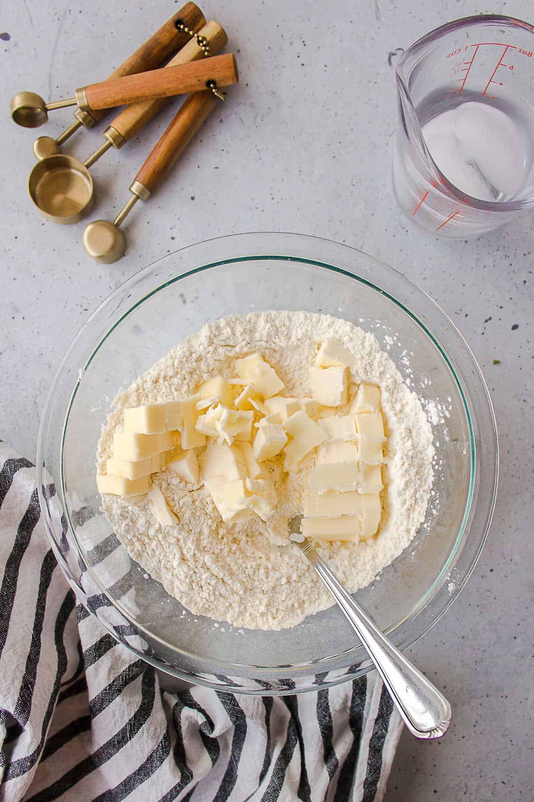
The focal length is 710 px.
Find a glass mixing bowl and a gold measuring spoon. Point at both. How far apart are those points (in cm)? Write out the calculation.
Glass mixing bowl: pixel (185, 313), depth ≈ 41.0 cm
Gold measuring spoon: pixel (131, 88), depth ≈ 40.8 cm
Difference in the image plane ≈ 13.3 cm
Depth difference = 41.0 - 40.8 = 0.2 cm
Total distance = √(difference in the image plane² + depth difference²) = √(13.3² + 0.2²) = 13.3 cm
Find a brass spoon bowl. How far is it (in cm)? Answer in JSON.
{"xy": [62, 188], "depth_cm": 43.7}
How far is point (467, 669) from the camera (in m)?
0.436
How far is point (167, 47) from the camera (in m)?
0.423
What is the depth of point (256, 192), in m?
0.433
